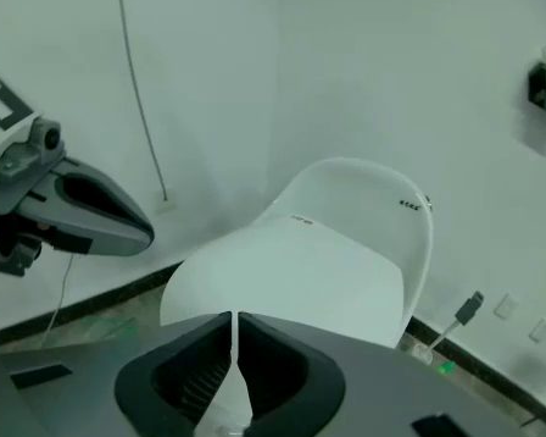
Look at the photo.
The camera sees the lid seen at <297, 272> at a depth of 12.7 inches.
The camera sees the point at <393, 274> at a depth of 13.5 inches.
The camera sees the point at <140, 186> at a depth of 19.9 inches.
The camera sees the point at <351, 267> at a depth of 13.6 inches.
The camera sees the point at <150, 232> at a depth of 5.1 inches.
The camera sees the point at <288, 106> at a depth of 32.3 inches.
